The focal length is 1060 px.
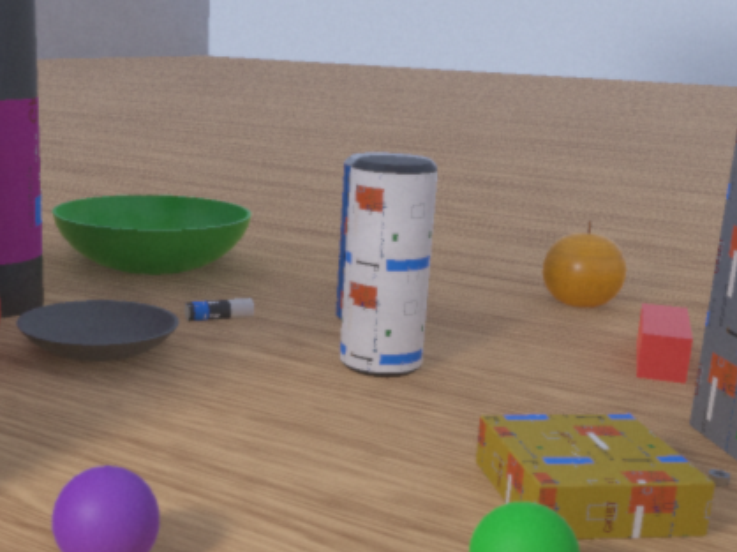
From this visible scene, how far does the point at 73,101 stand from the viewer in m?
2.584

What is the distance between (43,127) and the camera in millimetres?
1977

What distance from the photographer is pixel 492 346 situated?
2.468 feet

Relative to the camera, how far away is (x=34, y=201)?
0.753m

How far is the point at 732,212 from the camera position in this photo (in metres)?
0.586

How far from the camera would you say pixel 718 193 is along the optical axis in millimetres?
1551

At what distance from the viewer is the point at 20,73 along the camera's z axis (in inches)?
28.38

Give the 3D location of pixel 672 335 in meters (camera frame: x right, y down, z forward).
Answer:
(0.192, 0.039, 0.696)

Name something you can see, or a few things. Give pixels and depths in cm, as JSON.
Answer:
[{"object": "can", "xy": [387, 265], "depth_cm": 64.9}, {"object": "battery", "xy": [219, 309], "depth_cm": 76.8}]

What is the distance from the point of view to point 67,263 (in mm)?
920

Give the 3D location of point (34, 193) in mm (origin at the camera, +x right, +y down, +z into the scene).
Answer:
(-242, -61, 752)
